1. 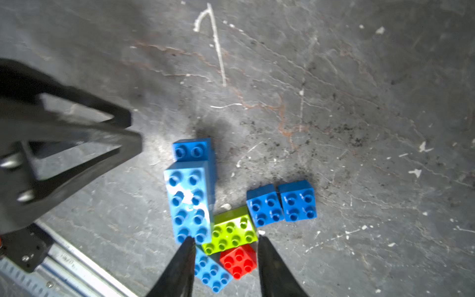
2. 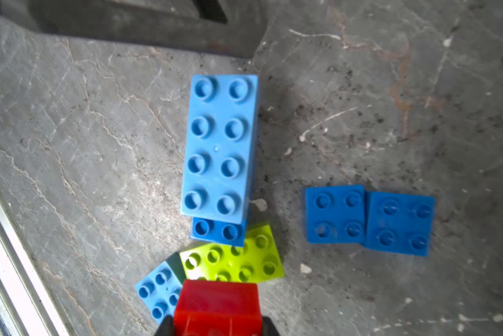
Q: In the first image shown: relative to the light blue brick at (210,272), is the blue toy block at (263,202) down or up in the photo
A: up
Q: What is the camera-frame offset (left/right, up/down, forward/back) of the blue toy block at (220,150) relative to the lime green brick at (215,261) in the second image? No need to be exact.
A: 0 cm right, then 6 cm up, then 4 cm back
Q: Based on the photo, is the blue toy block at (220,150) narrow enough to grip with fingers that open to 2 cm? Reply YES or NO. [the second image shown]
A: NO
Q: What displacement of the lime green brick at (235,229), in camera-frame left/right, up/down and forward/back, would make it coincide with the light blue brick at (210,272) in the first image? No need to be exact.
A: 3 cm left, then 5 cm down, then 1 cm forward
